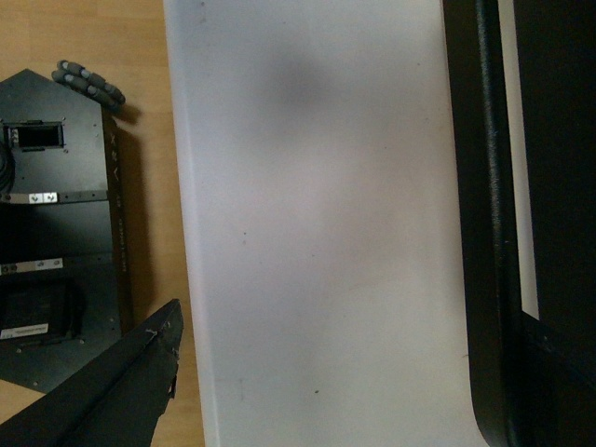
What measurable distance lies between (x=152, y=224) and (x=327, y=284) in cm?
77.3

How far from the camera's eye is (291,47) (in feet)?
0.817

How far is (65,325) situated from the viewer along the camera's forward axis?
74.9 cm

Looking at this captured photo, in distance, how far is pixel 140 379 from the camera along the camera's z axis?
7.7 centimetres

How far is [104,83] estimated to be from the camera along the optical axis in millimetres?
838

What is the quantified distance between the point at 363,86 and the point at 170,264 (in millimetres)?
781

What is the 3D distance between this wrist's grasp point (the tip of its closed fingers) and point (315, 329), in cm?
15.2

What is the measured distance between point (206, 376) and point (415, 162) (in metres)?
0.202

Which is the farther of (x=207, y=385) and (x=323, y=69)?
(x=323, y=69)

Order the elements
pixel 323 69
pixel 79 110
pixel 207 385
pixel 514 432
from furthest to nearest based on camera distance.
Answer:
pixel 79 110, pixel 323 69, pixel 207 385, pixel 514 432

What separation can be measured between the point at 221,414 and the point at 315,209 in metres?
0.144

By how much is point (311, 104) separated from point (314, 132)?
1.9 centimetres

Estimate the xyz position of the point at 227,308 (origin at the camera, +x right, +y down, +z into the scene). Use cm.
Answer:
(-4.5, 5.1, 23.5)

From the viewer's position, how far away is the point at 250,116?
0.795 ft

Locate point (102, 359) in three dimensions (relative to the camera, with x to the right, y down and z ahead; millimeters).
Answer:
(-40, 27, 75)

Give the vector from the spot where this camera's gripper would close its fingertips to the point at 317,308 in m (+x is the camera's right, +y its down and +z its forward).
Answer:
(0.005, 0.031, 0.146)

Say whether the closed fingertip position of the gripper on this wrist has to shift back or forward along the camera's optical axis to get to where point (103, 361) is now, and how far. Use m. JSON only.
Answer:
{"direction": "back", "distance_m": 0.026}

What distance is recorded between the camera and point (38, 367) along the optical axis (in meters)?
0.766

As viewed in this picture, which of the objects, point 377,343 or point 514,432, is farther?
point 377,343

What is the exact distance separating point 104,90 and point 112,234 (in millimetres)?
335

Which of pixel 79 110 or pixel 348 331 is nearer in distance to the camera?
pixel 348 331

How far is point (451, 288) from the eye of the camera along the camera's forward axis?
0.872 ft

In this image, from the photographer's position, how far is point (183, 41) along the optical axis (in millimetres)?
236

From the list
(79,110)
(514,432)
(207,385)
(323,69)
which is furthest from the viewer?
(79,110)

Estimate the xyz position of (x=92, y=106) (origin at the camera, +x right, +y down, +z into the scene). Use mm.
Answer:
(-448, -265, 802)

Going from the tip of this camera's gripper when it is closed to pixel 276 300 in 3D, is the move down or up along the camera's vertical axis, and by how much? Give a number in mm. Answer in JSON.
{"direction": "down", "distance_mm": 25}

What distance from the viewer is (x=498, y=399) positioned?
0.084 meters
